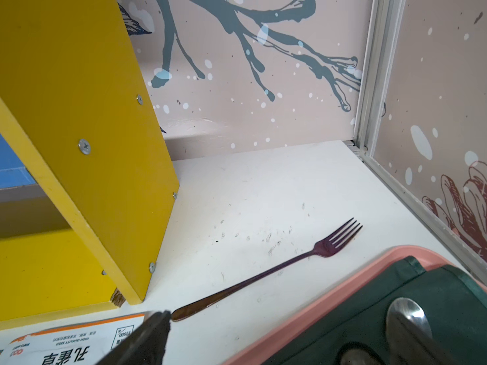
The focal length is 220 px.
To aim at the pink tray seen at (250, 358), where should the TCP go, across and up or down (m)? No need to be exact.
Answer: 0.02 to the left and 0.09 down
